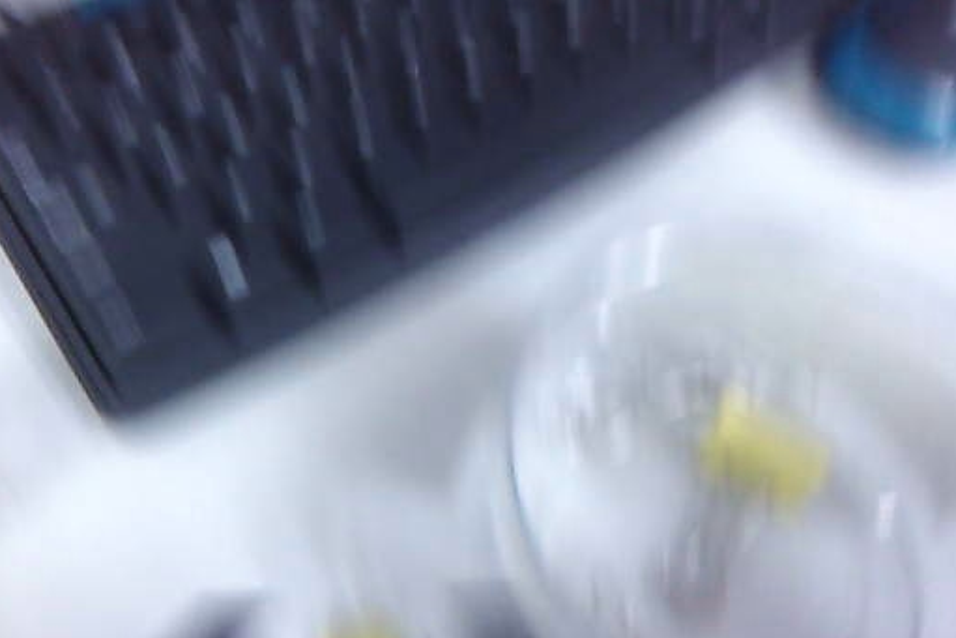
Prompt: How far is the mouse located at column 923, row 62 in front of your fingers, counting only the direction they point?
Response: About 6.8 inches along the axis.

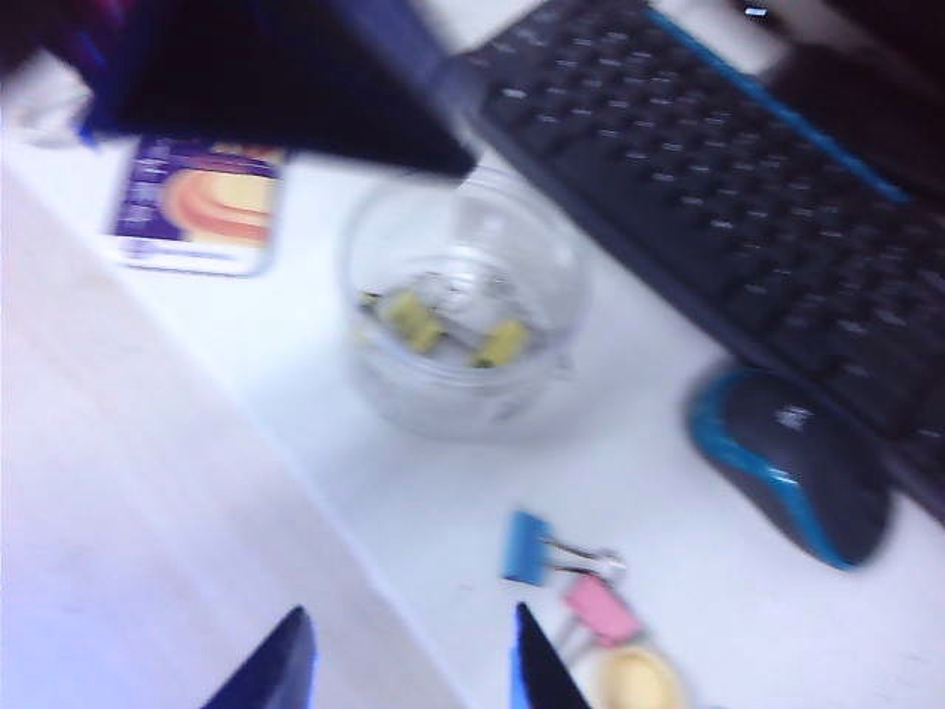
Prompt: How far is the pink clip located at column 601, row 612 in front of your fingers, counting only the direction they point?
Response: About 4.3 inches along the axis.

